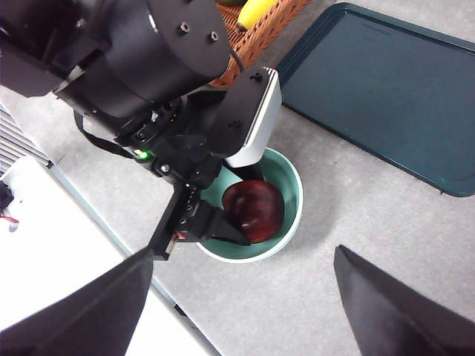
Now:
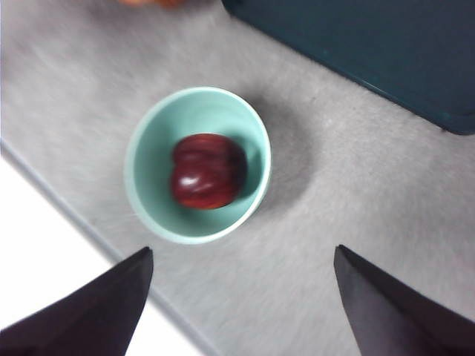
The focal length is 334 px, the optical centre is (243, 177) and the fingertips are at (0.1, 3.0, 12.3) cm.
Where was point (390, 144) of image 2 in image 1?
[399, 201]
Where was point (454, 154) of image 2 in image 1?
[451, 211]
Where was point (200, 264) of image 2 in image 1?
[234, 294]
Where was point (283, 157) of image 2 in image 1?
[310, 206]
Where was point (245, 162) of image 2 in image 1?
[281, 207]
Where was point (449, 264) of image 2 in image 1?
[450, 300]
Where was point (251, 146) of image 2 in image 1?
[288, 194]
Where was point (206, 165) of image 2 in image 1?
[253, 205]
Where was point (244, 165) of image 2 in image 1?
[281, 209]
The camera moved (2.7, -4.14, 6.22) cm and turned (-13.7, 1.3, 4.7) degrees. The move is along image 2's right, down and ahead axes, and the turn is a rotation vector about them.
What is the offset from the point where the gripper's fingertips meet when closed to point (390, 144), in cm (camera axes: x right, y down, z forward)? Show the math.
Match in image 1: (399, 201)
Lens distortion: small
Corrected for the turn = (399, 201) rotated by (13.7, -1.3, -4.7) degrees = (390, 108)
Disparity in y = 108 - 144 = -36 px
Pixels from centre = 108 - 177 = -69 px
Depth = (focal length * move down - pixels from centre * move ahead) / disparity = (334 * (-4.14) - (-69) * 6.22) / (-36) = (-1382.76 - (-429.18)) / (-36) = -953.58 / (-36) = 26.5 cm
Right of the camera = (x - centre x) * depth / focal length = (390 - 243) * 26.5 / 334 = 11.7 cm
Down from the camera = (y - centre y) * depth / focal length = (144 - 177) * 26.5 / 334 = -2.6 cm
Offset = (right, down, depth) - fingertips = (11.7, -2.6, 26.5) - (0.1, 3.0, 12.3) = (11.6, -5.6, 14.2) cm
Between the fingers? no
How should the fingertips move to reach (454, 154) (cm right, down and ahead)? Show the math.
Match in image 1: (451, 211)
Lens distortion: small
Corrected for the turn = (451, 211) rotated by (13.7, -1.3, -4.7) degrees = (441, 114)
Disparity in y = 114 - 154 = -40 px
Pixels from centre = 114 - 177 = -63 px
Depth = (focal length * move down - pixels from centre * move ahead) / disparity = (334 * (-4.14) - (-63) * 6.22) / (-40) = (-1382.76 - (-391.86)) / (-40) = -990.9 / (-40) = 24.8 cm
Right of the camera = (x - centre x) * depth / focal length = (454 - 243) * 24.8 / 334 = 15.7 cm
Down from the camera = (y - centre y) * depth / focal length = (154 - 177) * 24.8 / 334 = -1.7 cm
Offset = (right, down, depth) - fingertips = (15.7, -1.7, 24.8) - (0.1, 3.0, 12.3) = (15.6, -4.7, 12.5) cm
Between the fingers? no
